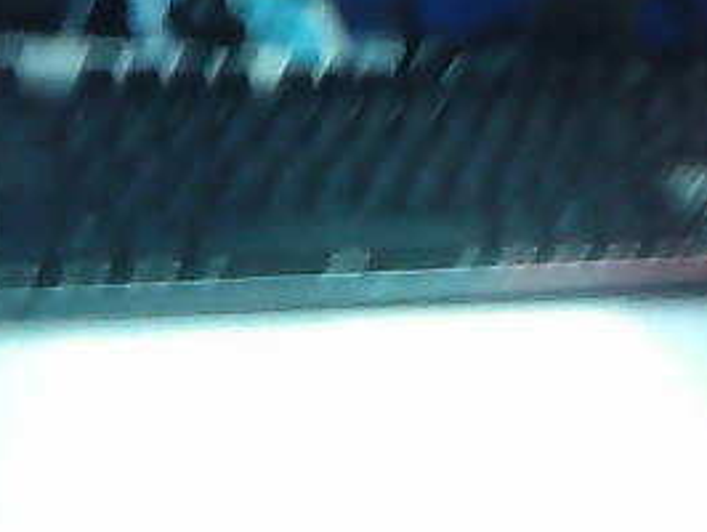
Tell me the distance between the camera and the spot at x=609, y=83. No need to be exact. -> 59 centimetres
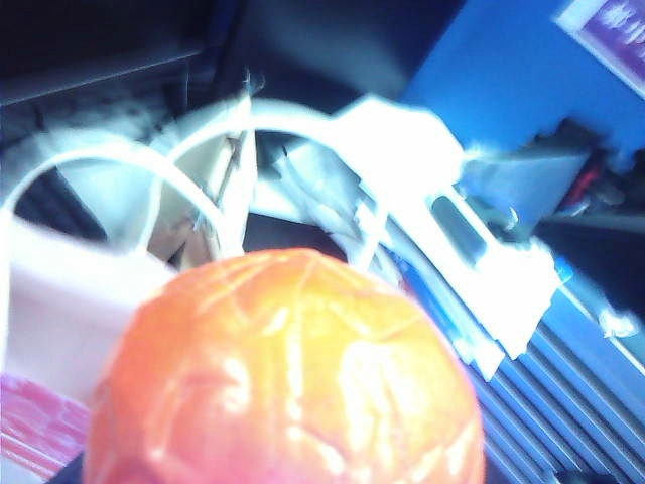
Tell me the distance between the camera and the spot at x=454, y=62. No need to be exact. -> 74 centimetres
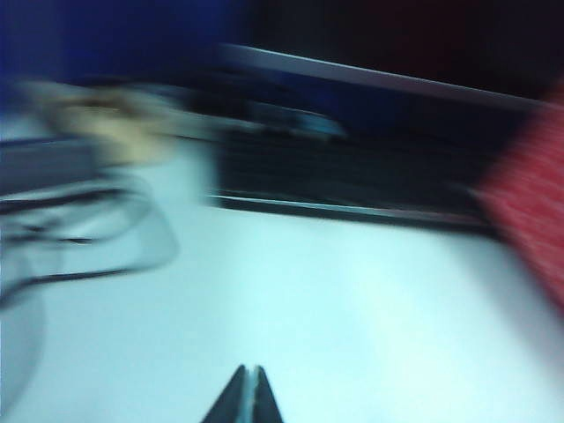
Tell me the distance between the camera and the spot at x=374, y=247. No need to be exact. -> 41 centimetres
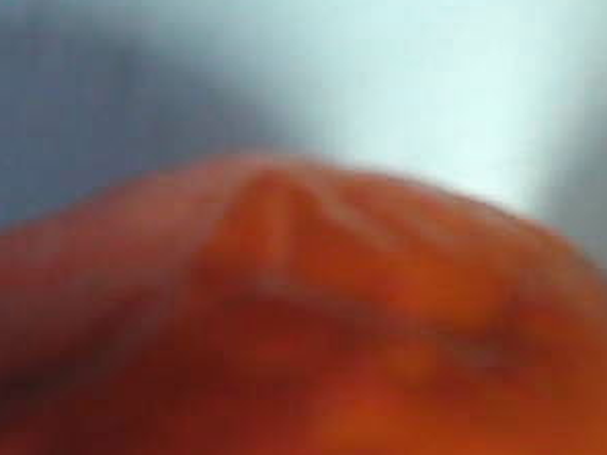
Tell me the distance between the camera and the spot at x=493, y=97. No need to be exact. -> 13 centimetres
